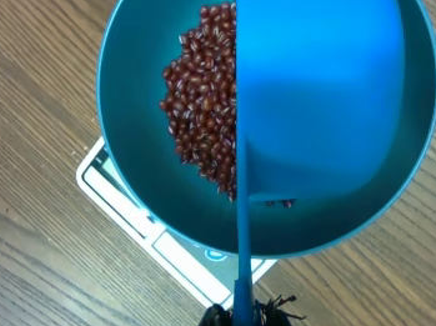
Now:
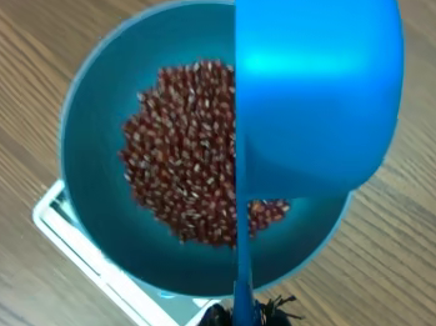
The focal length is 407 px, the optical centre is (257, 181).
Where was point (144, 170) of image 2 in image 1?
[188, 121]
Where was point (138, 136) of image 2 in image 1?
[181, 84]
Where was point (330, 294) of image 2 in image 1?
[393, 258]
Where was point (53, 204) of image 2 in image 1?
[95, 164]
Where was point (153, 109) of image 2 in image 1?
[196, 53]
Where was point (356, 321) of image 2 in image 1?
[422, 288]
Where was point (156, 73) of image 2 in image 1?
[198, 12]
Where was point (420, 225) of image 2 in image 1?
out of view
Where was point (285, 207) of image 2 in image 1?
hidden
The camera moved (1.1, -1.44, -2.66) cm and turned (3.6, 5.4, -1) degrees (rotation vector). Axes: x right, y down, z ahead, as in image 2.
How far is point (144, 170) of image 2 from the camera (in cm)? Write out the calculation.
Match in image 1: (188, 121)
Lens distortion: small
Corrected for the turn = (188, 121) rotated by (-3.6, -5.4, 1) degrees = (149, 144)
Shift in y = 144 - 170 = -26 px
Pixels from centre = 144 - 181 = -37 px
Depth = (focal length · move down - pixels from centre · move ahead) / shift = (407 · (-1.44) - (-37) · (-2.66)) / (-26) = (-586.08 - 98.42) / (-26) = -684.5 / (-26) = 26.3 cm
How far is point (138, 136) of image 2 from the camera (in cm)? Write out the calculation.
Match in image 1: (181, 84)
Lens distortion: small
Corrected for the turn = (181, 84) rotated by (-3.6, -5.4, 1) degrees = (143, 107)
Shift in y = 107 - 136 = -29 px
Pixels from centre = 107 - 181 = -74 px
Depth = (focal length · move down - pixels from centre · move ahead) / shift = (407 · (-1.44) - (-74) · (-2.66)) / (-29) = (-586.08 - 196.84) / (-29) = -782.92 / (-29) = 27.0 cm
